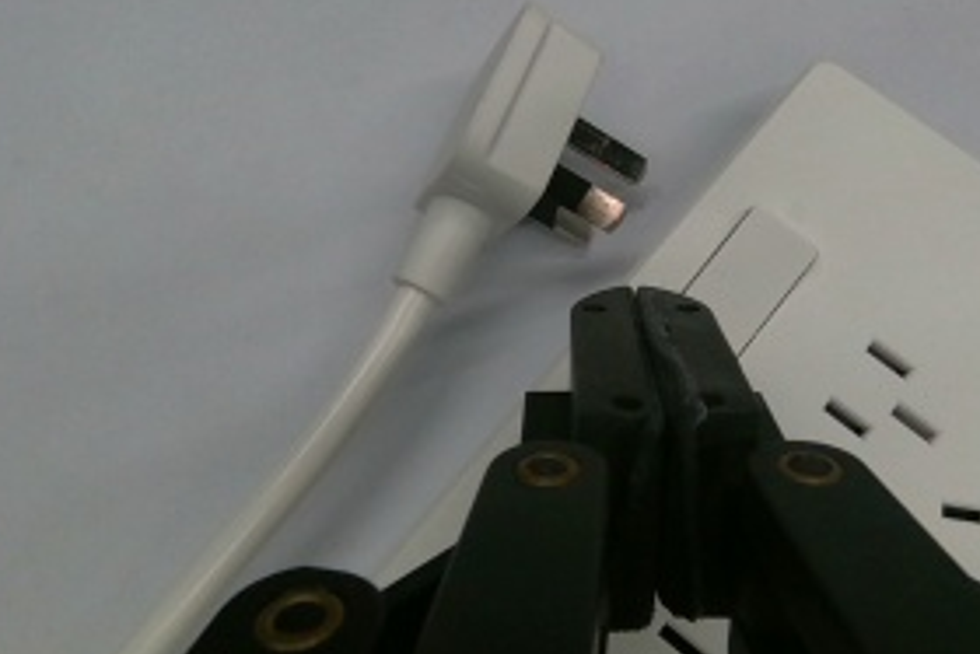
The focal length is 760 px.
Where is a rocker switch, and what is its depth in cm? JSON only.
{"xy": [757, 271], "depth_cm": 12.9}
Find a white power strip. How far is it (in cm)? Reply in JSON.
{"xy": [960, 414], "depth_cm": 12.4}
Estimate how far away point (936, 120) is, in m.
0.167
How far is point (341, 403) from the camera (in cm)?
12.7
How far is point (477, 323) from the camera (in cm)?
15.1
